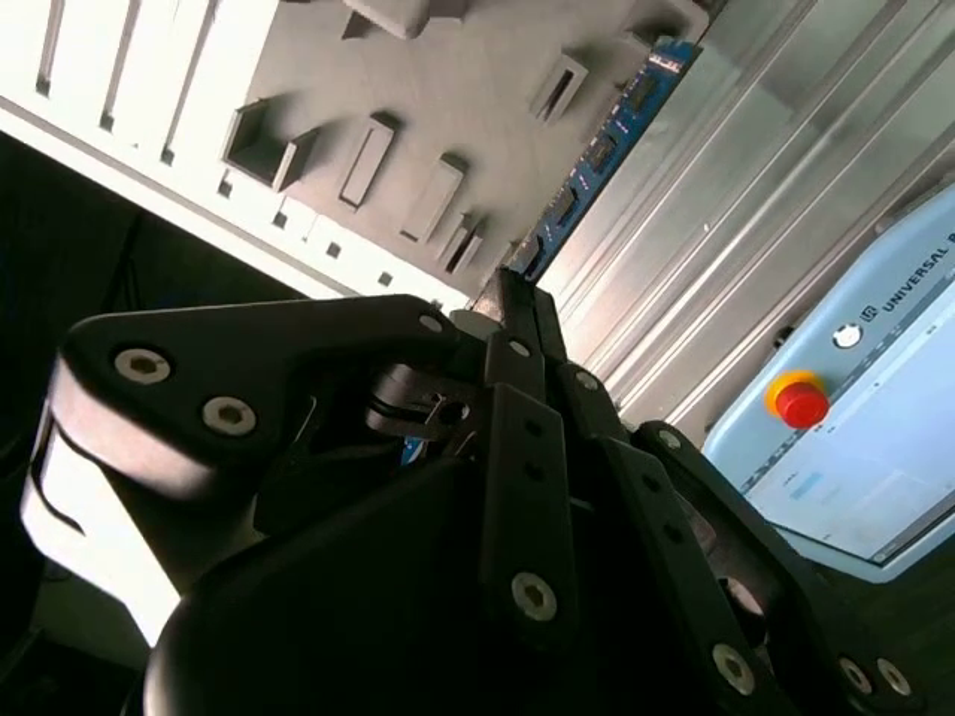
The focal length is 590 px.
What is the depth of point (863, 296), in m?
0.346
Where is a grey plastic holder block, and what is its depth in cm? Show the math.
Pixel: (445, 179)
Edge pixels: (411, 241), (453, 166)
Apparent span = √((453 − 411)² + (241 − 166)²) = 86 px
Real span ≈ 5.4 cm
Distance from the camera = focal length × real span / apparent span = 590 × 5.4 / 86 = 37.0 cm
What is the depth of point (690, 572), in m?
0.081
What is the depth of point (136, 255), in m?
1.253
